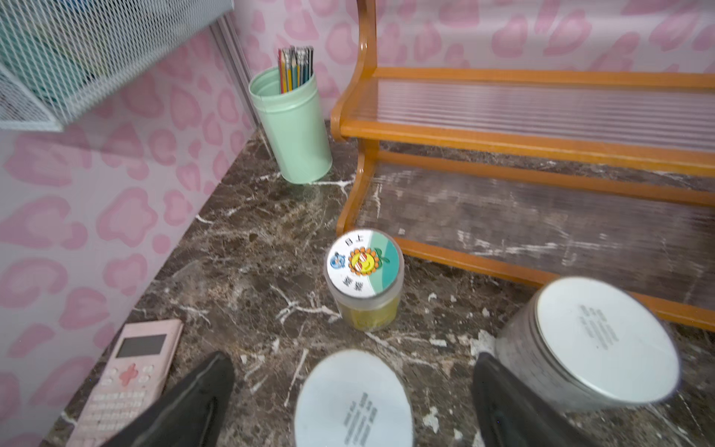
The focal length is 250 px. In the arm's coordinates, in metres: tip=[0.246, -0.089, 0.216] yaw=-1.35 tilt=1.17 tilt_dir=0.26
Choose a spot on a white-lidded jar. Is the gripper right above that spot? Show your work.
White-lidded jar: at (353, 402)
Spot straight below the gripper: (363, 400)
Gap right in the picture: about -0.007 m
Gap up in the picture: about -0.001 m
Picture right, in the arm's axes = (cos(yaw), sin(yaw)) = (cos(-1.35), sin(-1.35)) = (0.219, -0.976)
Picture up, in the arm's axes = (-sin(yaw), cos(yaw)) = (0.976, 0.219)
Move = gap right * picture right + gap up * picture up = -0.007 * (0.219, -0.976) + (-0.001) * (0.976, 0.219) = (-0.003, 0.007) m
Goal = tip + move = (0.246, -0.089) + (-0.003, 0.007) = (0.243, -0.082) m
Length of the move = sqrt((-0.003)^2 + 0.007^2) = 0.008 m
Lined up (within 0.02 m)? 0.008 < 0.02, so yes
